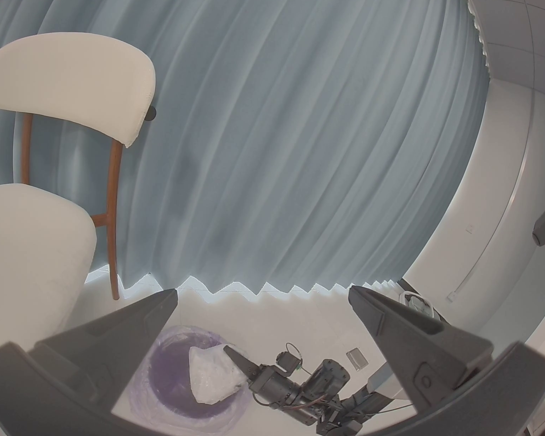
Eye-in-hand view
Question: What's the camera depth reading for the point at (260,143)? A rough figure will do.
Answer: I'd say 564 mm.

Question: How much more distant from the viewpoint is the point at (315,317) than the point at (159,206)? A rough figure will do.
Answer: 427 mm, approximately.

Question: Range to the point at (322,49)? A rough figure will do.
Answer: Depth: 423 mm.

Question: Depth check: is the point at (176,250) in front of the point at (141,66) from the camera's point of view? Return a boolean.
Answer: False

